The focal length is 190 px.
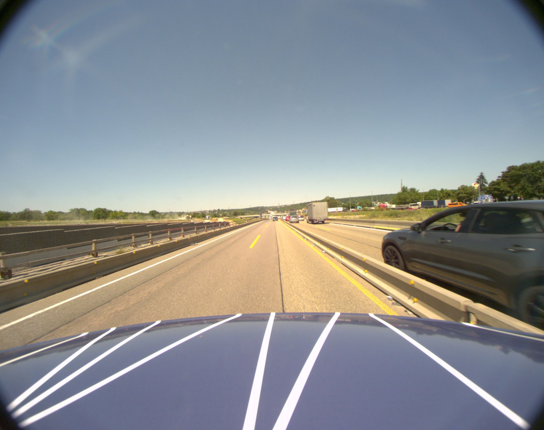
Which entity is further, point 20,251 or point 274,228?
point 20,251

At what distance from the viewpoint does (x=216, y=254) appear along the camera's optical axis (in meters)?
8.53

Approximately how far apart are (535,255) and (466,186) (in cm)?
10894

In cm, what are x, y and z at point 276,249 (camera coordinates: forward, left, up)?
(918, -14, -158)

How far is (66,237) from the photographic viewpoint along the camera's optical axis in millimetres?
32204

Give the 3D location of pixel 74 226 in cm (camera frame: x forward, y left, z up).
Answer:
(7879, 8184, -368)

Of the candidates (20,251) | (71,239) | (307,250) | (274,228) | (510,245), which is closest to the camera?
(510,245)

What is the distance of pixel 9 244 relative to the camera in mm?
25408

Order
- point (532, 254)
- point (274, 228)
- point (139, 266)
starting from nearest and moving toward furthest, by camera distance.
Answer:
point (532, 254) → point (139, 266) → point (274, 228)

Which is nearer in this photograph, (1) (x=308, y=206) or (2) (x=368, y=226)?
(2) (x=368, y=226)

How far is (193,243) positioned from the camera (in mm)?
12171

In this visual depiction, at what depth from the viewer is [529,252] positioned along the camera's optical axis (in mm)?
2528

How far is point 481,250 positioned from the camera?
265 centimetres

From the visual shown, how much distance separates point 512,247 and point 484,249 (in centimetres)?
58

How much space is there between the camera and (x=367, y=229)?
17.5 m

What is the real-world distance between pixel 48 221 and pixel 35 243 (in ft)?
208

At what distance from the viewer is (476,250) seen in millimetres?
2730

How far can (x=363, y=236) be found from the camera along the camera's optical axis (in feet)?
43.4

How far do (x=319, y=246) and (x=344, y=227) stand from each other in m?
13.6

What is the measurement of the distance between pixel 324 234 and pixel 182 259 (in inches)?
435

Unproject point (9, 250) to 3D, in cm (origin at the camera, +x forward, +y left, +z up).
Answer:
(2545, 3506, -445)

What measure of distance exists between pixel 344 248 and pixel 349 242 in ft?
6.58
